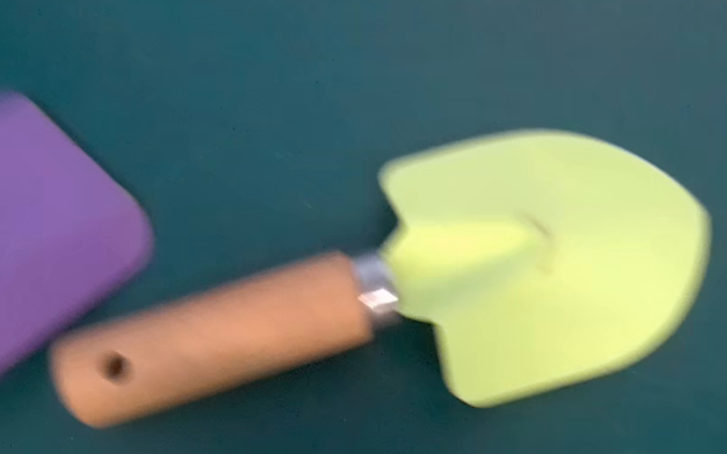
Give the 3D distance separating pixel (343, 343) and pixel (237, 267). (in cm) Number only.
4.4
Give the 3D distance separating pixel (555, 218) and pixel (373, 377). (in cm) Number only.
7.1
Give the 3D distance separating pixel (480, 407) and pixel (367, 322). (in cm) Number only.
4.2
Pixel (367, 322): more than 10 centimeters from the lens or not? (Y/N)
Y.
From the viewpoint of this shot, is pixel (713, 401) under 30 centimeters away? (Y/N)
Y.
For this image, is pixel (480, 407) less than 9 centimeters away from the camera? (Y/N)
N.
